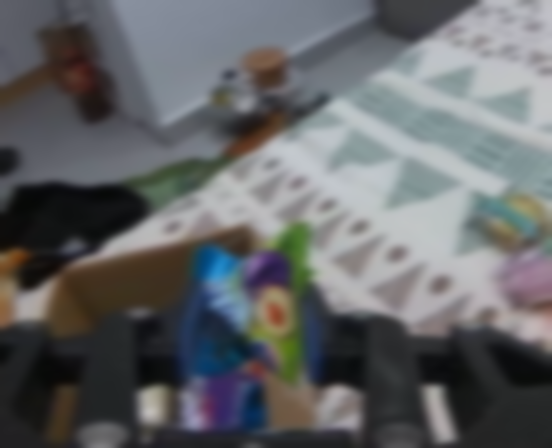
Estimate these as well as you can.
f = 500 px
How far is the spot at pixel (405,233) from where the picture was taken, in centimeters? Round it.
~41 cm
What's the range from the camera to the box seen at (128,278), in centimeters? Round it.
~35 cm
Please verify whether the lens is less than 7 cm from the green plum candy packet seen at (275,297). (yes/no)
no
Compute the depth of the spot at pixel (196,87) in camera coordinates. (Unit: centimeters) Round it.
~150 cm
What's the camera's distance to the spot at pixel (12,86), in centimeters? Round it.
~223 cm
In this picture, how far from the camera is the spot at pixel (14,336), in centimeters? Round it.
~9 cm
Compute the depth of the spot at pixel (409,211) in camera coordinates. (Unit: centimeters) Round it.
~44 cm
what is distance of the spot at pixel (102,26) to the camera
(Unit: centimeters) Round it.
~141 cm
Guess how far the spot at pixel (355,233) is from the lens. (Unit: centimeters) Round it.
~43 cm
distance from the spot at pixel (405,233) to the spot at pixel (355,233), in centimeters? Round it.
~4 cm
